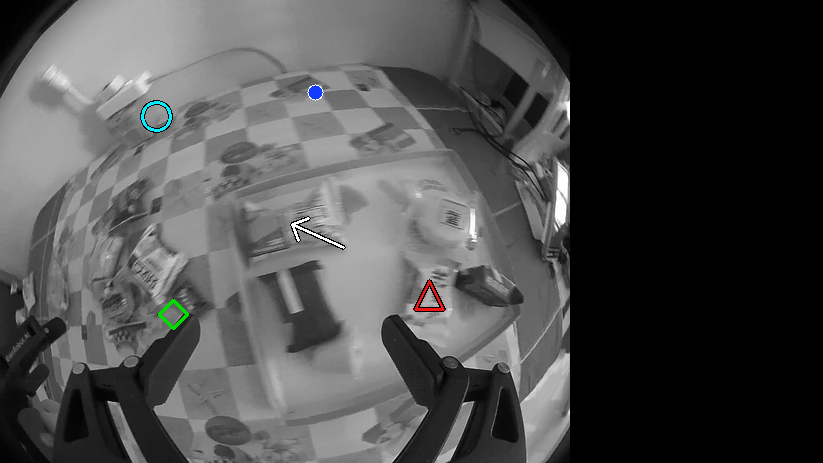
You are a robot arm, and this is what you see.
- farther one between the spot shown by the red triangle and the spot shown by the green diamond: the spot shown by the green diamond
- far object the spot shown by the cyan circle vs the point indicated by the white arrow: the spot shown by the cyan circle
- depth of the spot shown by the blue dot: 11.8 inches
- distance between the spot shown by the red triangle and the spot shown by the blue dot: 13.7 inches
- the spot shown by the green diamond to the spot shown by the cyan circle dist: 15.4 inches
